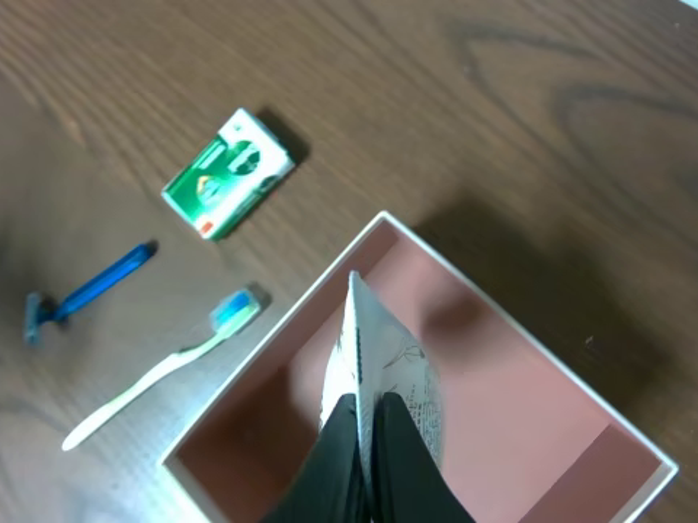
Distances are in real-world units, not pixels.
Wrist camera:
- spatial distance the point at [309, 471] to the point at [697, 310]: 333 mm
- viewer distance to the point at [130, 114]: 401 mm
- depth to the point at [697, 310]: 301 mm
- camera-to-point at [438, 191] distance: 343 mm
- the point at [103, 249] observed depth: 392 mm
